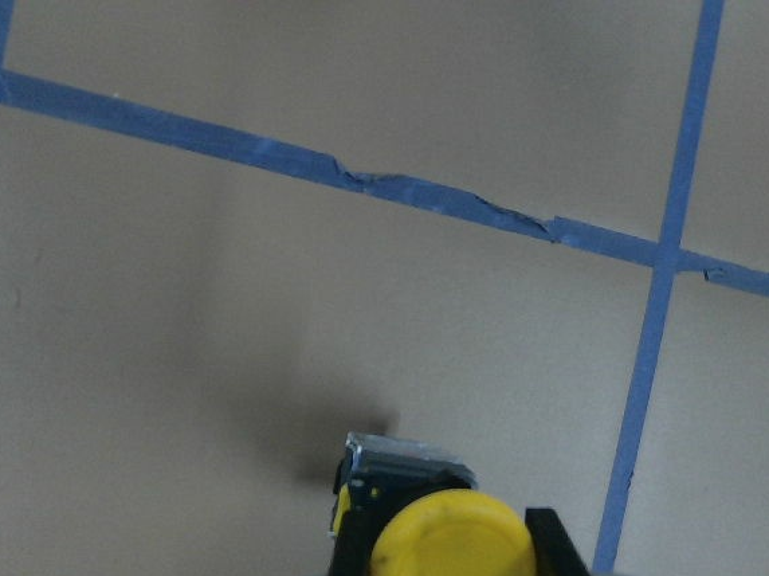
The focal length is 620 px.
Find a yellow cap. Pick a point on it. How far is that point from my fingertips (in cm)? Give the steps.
Where the fingertips would meet: pixel (447, 547), depth ≈ 16.0 cm
Yellow cap: pixel (454, 560), depth ≈ 13.5 cm
Forward = object depth - fingertip depth = 13.5 - 16.0 = -2.5 cm
Right of the fingertips ≈ 0.0 cm
Down from the fingertips ≈ -0.6 cm
Distance = sqrt(forward^2 + right^2 + down^2) = sqrt((-2.5)^2 + 0.0^2 + (-0.6)^2) = 2.6 cm
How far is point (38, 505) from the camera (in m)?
0.191
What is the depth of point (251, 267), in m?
0.202
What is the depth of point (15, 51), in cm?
18.0
